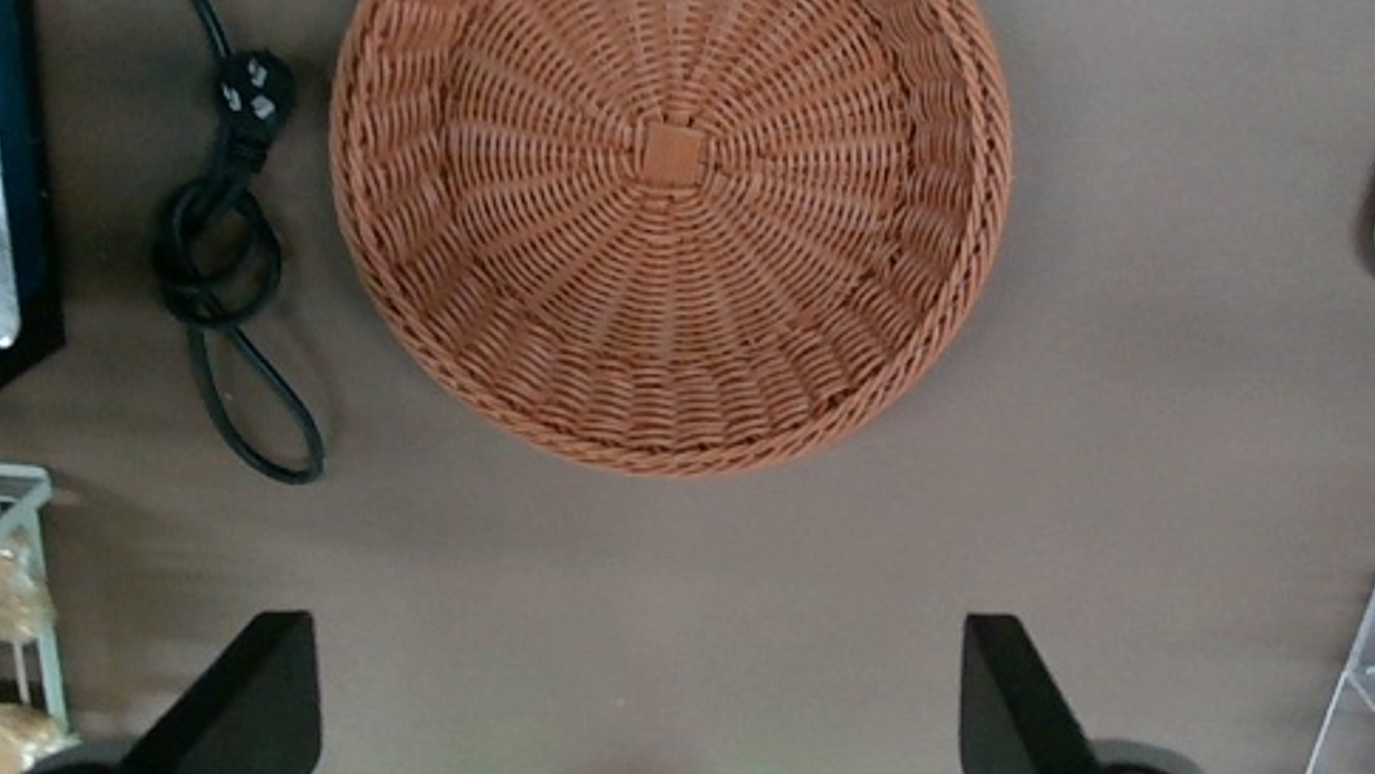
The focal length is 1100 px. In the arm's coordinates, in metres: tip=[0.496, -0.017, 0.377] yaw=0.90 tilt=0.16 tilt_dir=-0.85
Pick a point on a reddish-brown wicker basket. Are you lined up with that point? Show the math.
Reddish-brown wicker basket: at (667, 143)
Spot straight below the gripper: (721, 143)
Error right in the image ≈ -0.025 m
Error up in the image ≈ 0.001 m
Image right, in the arm's axes = (cos(yaw), sin(yaw)) = (cos(0.90), sin(0.90)) = (0.622, 0.783)
Image up, in the arm's axes = (-sin(yaw), cos(yaw)) = (-0.783, 0.622)
Move = error right × image right + error up × image up = -0.025 × (0.622, 0.783) + 0.001 × (-0.783, 0.622) = (-0.016, -0.019) m
Goal = tip + move = (0.496, -0.017) + (-0.016, -0.019) = (0.480, -0.036) m
Length of the move = √((-0.016)² + (-0.019)²) = 0.025 m
Lined up (within 0.02 m)? 0.025 ≥ 0.02, so no
